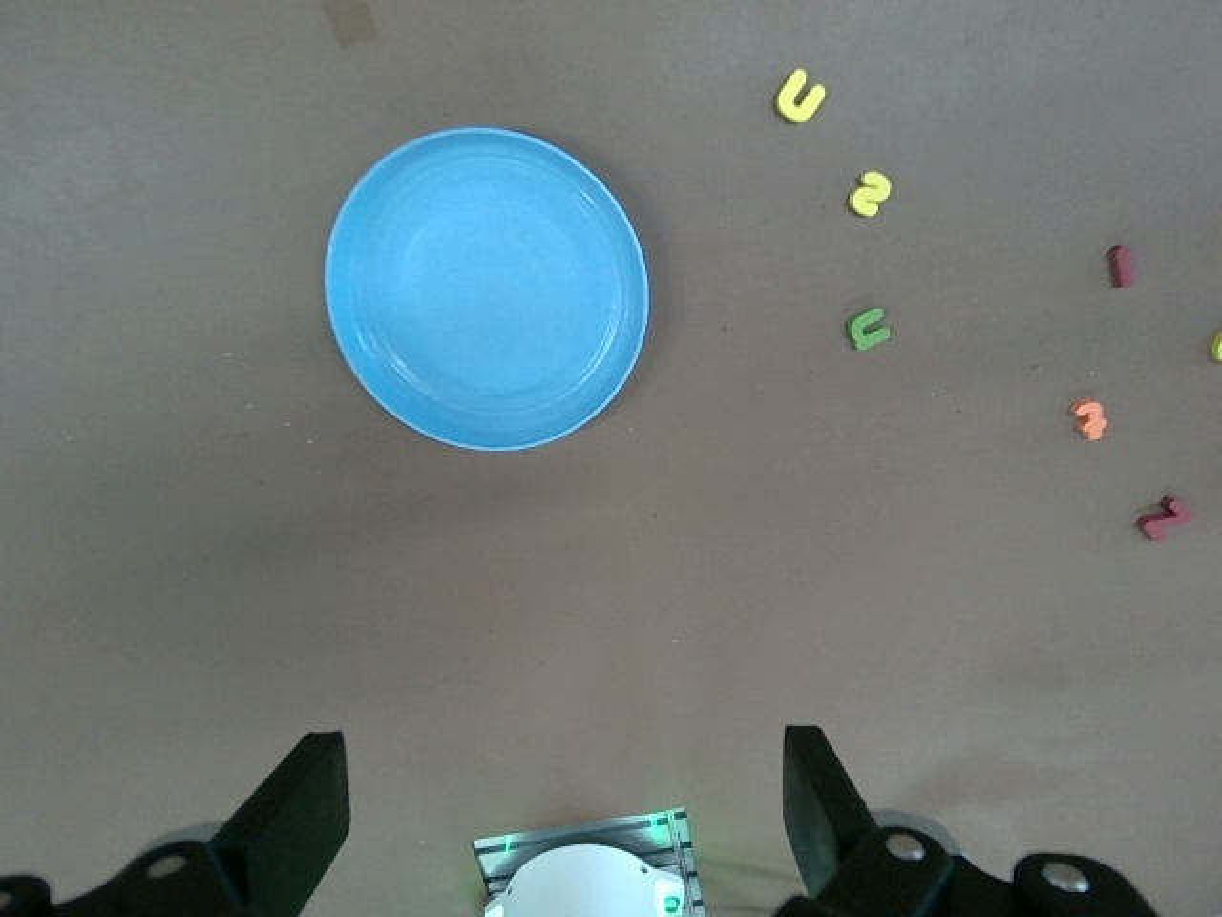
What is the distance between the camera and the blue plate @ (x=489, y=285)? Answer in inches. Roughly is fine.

19 in

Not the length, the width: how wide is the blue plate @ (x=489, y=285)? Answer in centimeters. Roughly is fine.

20 cm

